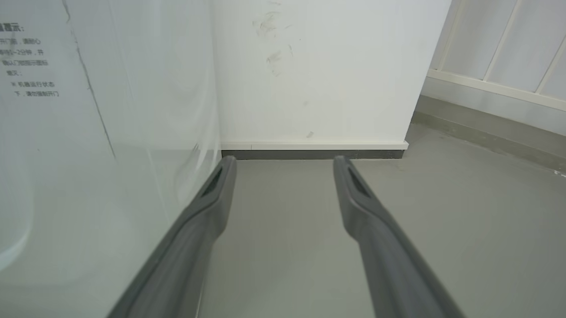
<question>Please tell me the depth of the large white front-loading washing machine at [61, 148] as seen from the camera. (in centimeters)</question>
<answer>around 18.1 centimeters</answer>
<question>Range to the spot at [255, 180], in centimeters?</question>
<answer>around 85.2 centimeters</answer>
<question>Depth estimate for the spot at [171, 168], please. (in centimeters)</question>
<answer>around 33.2 centimeters</answer>
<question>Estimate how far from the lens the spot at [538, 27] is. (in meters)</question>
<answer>around 1.067 meters</answer>
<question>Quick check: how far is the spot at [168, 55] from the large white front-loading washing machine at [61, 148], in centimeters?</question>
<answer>around 18.5 centimeters</answer>
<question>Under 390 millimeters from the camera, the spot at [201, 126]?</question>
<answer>no</answer>
